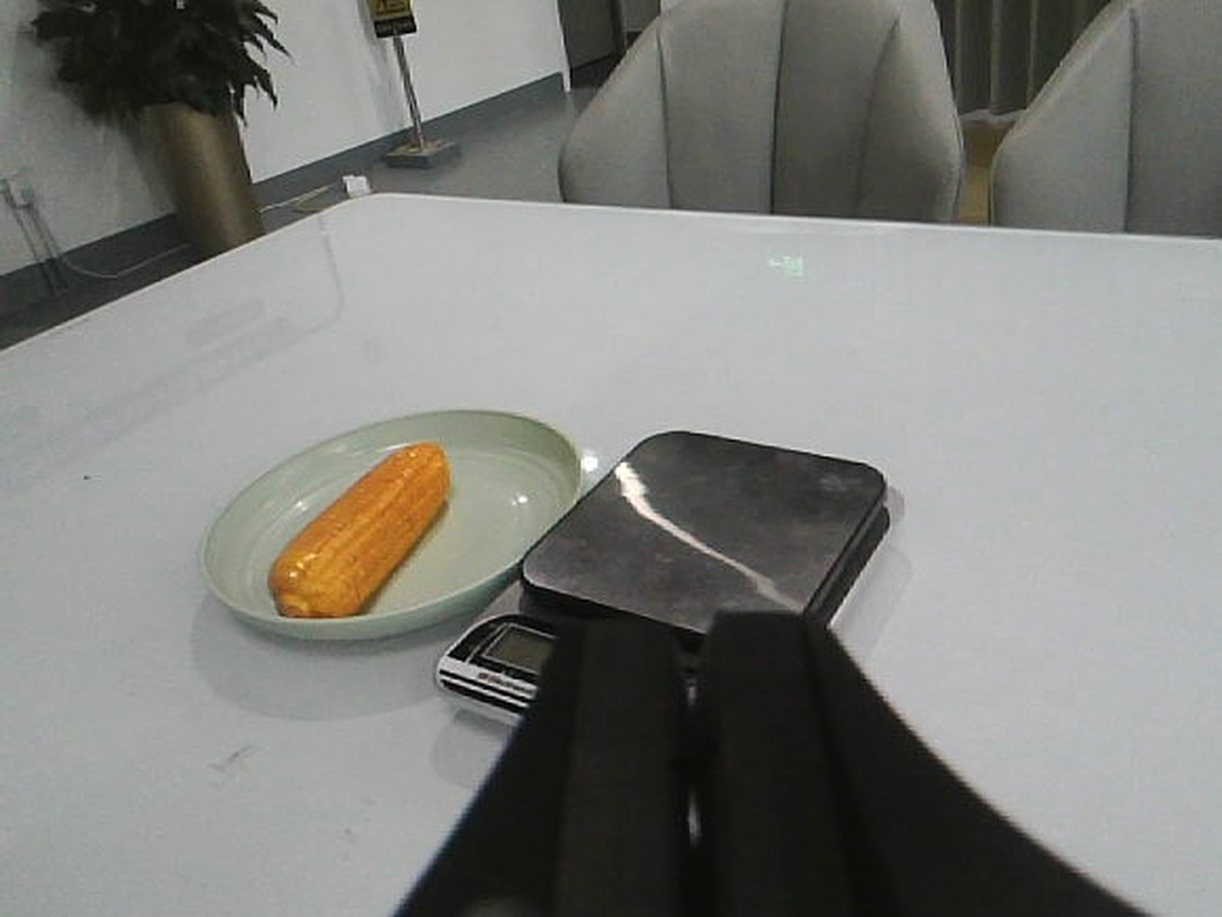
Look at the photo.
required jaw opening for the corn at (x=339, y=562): 0.04 m
